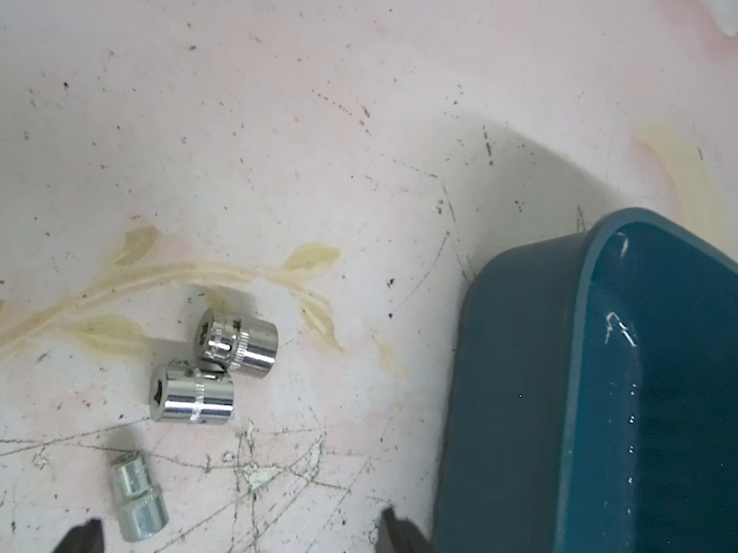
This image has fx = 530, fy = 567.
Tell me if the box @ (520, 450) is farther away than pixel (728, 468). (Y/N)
N

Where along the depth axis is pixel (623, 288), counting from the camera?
Roughly 33.1 centimeters from the viewpoint.

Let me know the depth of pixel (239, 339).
That's 18.3 centimeters.

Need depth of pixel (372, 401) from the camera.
Depth: 24.2 centimeters.

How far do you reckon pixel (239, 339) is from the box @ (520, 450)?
It comes to 11.7 centimeters.

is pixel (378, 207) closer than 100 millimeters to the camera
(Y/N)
N

